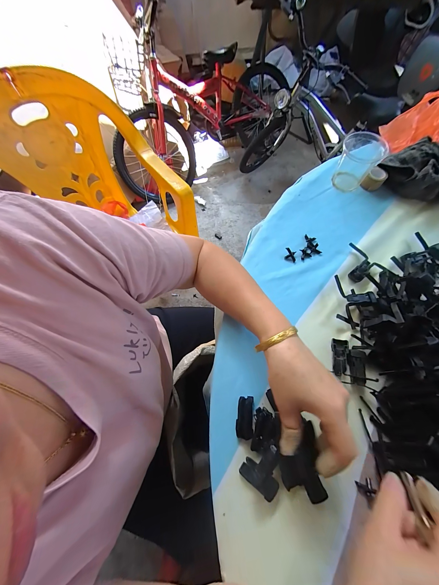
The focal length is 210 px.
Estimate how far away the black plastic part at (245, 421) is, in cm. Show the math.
Edge pixels: (245, 397), (244, 440)
Physical size ≈ 5.5 cm
Size in pixels = √((245 − 244)² + (440 − 397)²) = 43 px
Depth = focal length × physical size ÷ size in pixels = 210 × 5.5 ÷ 43 = 26.9 cm
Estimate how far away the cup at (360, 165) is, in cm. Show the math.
Edge pixels: (379, 136), (332, 186)
Physical size ≈ 12.7 cm
Size in pixels = √((379 − 332)² + (186 − 136)²) = 69 px
Depth = focal length × physical size ÷ size in pixels = 210 × 12.7 ÷ 69 = 38.7 cm
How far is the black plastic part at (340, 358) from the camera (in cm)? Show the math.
Edge pixels: (340, 339), (340, 377)
Physical size ≈ 5.1 cm
Size in pixels = 377 − 339 = 38 px
Depth = focal length × physical size ÷ size in pixels = 210 × 5.1 ÷ 38 = 28.2 cm
